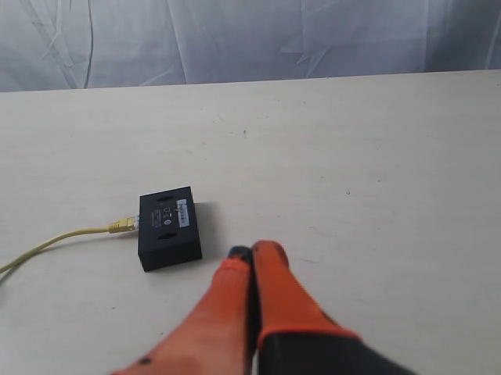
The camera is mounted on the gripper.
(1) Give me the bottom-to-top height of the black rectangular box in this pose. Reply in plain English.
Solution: Its top is 25 millimetres up.
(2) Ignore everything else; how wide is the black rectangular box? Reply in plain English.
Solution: About 54 millimetres across.
